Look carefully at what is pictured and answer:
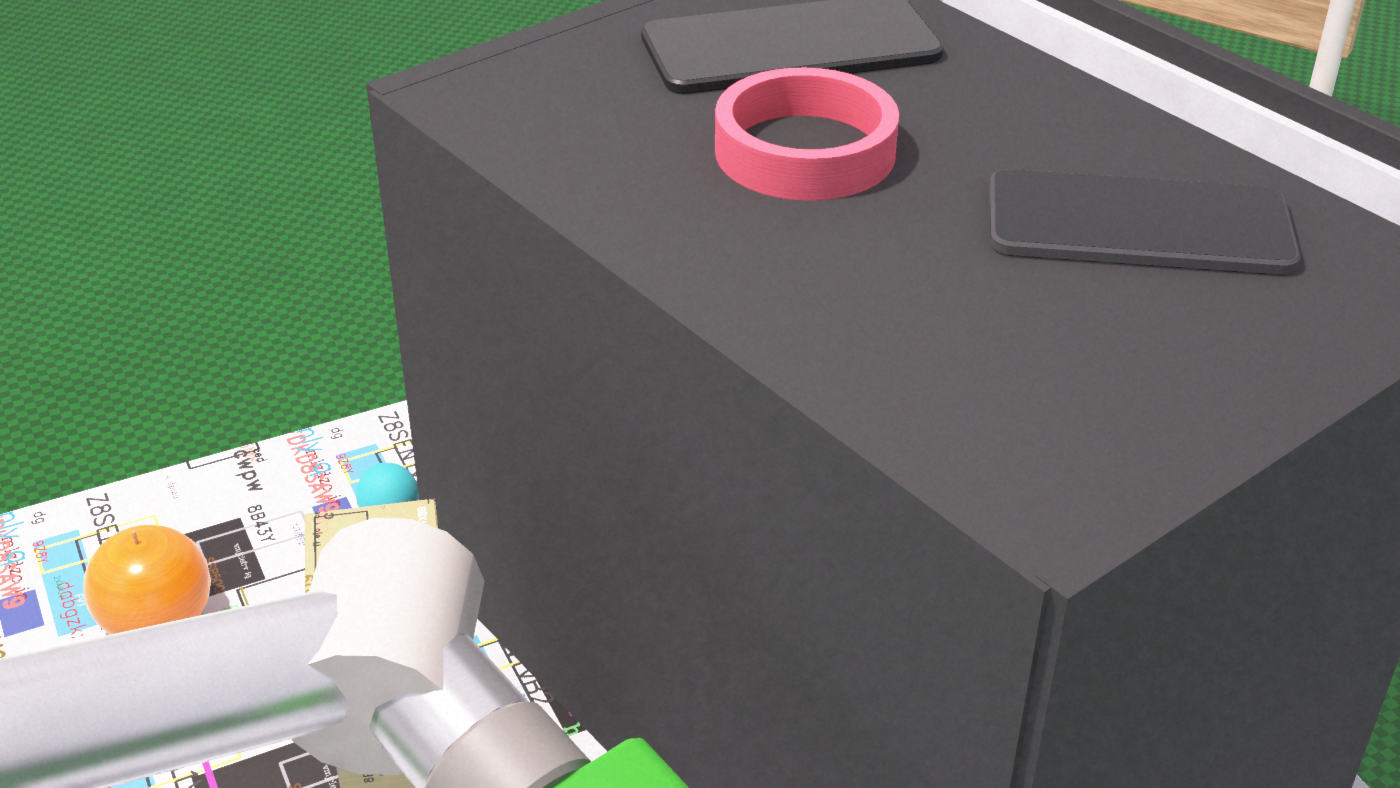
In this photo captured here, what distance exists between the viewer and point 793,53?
3.181 feet

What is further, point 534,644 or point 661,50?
point 534,644

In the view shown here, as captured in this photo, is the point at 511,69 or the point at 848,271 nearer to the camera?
the point at 848,271

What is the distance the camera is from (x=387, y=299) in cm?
261.3

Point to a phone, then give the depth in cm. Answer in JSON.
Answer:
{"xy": [788, 41], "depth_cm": 98.1}

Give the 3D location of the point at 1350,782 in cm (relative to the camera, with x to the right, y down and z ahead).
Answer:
(38.0, 22.7, 102.1)

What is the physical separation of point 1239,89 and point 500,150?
17.27 inches

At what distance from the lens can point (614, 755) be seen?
74.5cm

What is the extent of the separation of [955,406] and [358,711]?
0.288 m

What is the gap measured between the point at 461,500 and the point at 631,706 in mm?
176

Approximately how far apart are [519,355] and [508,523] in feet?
0.467

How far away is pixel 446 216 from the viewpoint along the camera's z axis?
3.066 feet

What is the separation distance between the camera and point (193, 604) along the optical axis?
1.097m

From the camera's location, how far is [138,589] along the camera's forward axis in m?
1.075

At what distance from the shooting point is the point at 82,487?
2.279m

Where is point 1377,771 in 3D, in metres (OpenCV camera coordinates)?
(0.744, 0.414, 1.921)

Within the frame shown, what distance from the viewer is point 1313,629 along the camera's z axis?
0.844 m

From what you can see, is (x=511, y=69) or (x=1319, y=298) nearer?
(x=1319, y=298)
